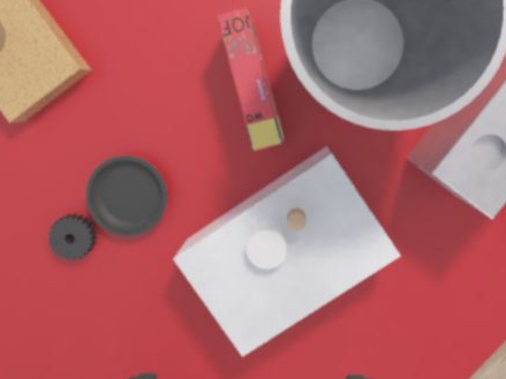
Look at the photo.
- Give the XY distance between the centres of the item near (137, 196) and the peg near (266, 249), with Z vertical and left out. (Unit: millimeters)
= 102
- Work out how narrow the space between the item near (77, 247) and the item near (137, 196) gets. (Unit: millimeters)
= 6
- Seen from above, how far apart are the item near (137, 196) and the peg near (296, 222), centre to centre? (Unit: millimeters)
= 118
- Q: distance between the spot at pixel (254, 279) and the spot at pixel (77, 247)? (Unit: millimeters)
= 132
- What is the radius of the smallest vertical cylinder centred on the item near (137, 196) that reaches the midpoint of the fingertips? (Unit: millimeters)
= 108
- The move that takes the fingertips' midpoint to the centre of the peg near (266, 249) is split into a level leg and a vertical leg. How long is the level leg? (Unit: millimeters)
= 13
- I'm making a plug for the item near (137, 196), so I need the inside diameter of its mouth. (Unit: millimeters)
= 51
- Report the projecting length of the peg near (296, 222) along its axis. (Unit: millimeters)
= 14
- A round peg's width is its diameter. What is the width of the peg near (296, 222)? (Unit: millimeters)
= 11
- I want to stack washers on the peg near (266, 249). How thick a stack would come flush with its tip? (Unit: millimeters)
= 8
